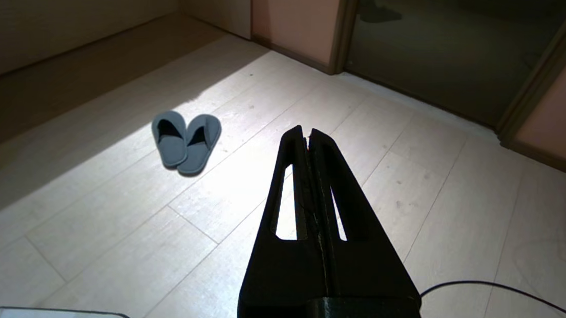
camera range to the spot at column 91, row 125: 112.4 centimetres
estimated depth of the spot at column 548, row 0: 92.1 centimetres
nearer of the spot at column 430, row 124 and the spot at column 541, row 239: the spot at column 541, row 239
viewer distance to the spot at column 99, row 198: 92.2 centimetres
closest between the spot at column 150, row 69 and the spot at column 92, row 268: the spot at column 92, row 268
